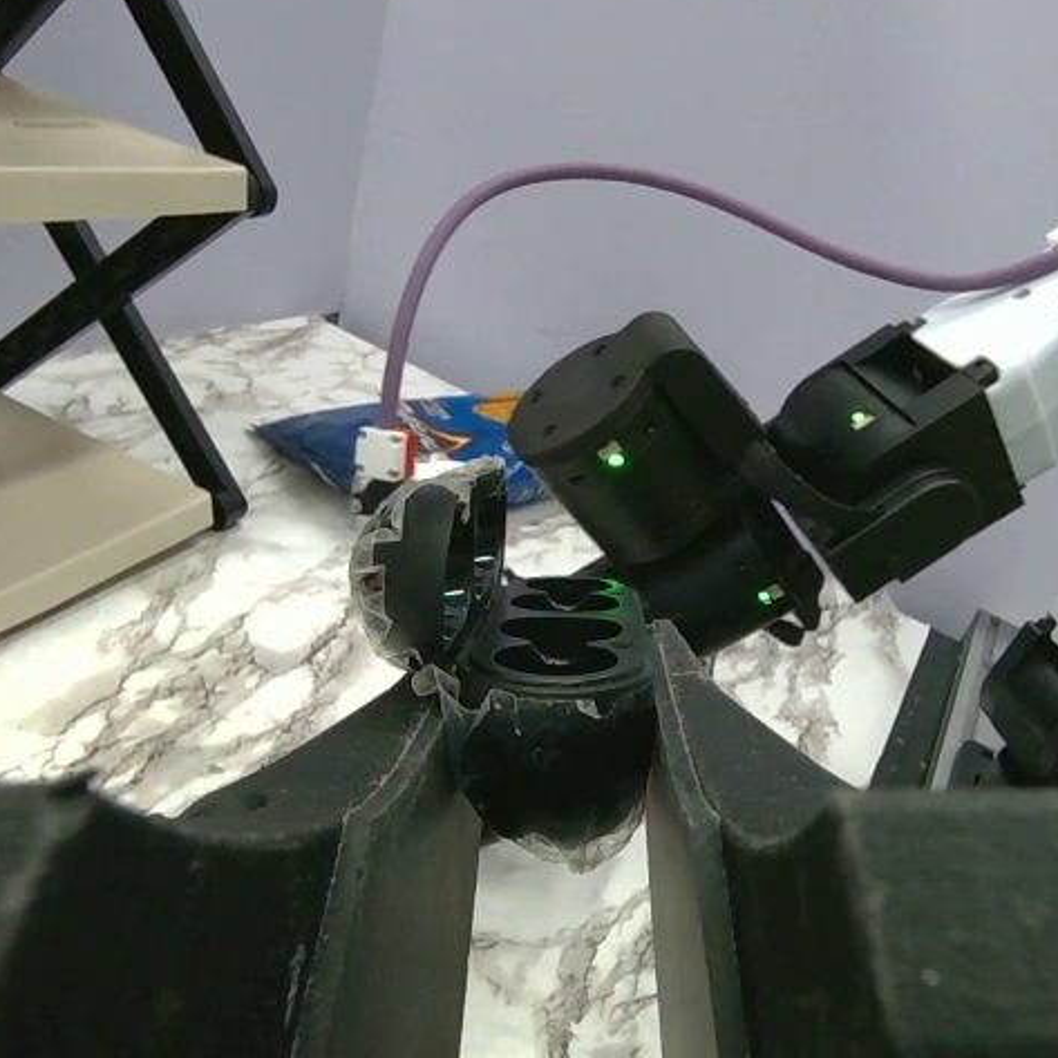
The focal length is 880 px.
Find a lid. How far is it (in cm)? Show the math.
Location: (426, 567)
Endpoints: (427, 479), (427, 663)
Apparent size = 663 − 479 = 184 px
Real size ≈ 2.1 cm
Depth = focal length × real size / apparent size = 880 × 2.1 / 184 = 10.0 cm
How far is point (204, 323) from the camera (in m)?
0.839
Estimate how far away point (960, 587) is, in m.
0.769
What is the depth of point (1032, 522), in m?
0.723
